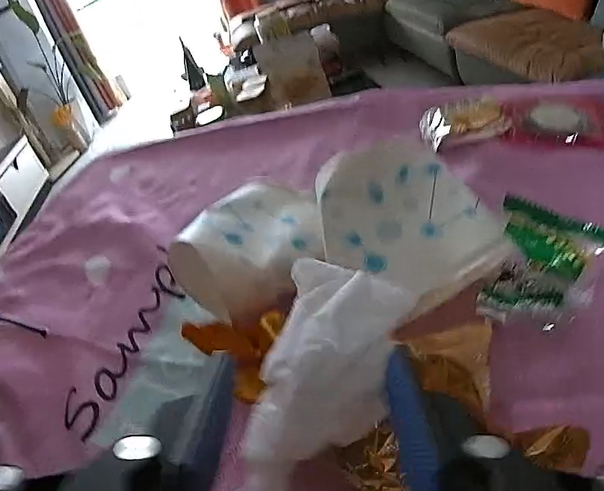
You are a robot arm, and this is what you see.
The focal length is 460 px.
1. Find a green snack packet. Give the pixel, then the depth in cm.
551,256, 17 centimetres
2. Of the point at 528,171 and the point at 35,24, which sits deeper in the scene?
Looks like the point at 35,24.
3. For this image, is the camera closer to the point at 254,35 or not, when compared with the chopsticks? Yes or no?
I don't see the chopsticks anywhere in the frame.
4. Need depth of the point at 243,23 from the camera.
Depth: 253 centimetres.
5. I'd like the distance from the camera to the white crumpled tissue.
About 12 centimetres.
